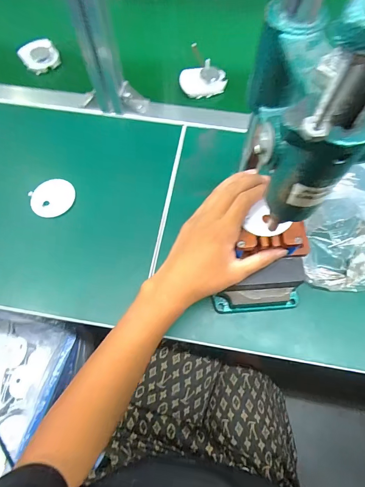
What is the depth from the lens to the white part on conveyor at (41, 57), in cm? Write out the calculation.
Edge pixels: (23, 64), (56, 48)
Real size across the view ≈ 6.8 cm
Size in the image = √((56 − 23)² + (64 − 48)²) = 37 px
Focal length ≈ 310 px
Depth = focal length × real size / size in the image = 310 × 6.8 / 37 = 57.0 cm
